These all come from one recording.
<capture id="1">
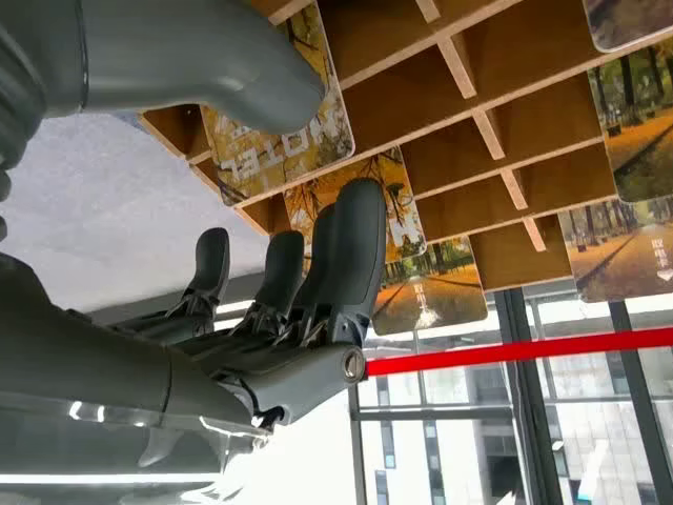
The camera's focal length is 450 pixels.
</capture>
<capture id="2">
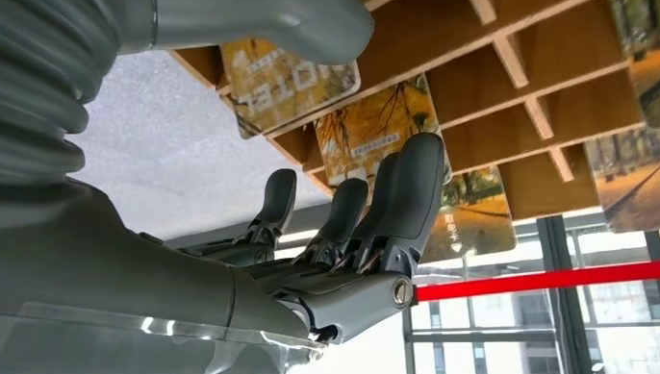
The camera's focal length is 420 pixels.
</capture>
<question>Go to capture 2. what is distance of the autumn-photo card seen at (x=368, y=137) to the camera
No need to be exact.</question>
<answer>The range from the camera to the autumn-photo card seen at (x=368, y=137) is 7 inches.</answer>
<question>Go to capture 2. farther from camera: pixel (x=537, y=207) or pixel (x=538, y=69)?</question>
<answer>Given pixel (x=537, y=207) and pixel (x=538, y=69), the farther one from the lens is pixel (x=537, y=207).</answer>
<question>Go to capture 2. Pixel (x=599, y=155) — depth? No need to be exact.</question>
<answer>Pixel (x=599, y=155) is at a depth of 6 inches.</answer>
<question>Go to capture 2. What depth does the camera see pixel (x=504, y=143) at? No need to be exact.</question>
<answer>Along the camera's viewing axis, pixel (x=504, y=143) is 6 inches out.</answer>
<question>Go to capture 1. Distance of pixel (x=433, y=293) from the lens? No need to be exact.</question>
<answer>The estimated depth of pixel (x=433, y=293) from the camera is 8 inches.</answer>
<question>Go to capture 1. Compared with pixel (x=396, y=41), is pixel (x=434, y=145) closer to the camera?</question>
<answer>nope</answer>
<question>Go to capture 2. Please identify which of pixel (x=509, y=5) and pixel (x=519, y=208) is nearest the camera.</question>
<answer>When pixel (x=509, y=5) and pixel (x=519, y=208) are compared by distance to the camera, the closer is pixel (x=509, y=5).</answer>
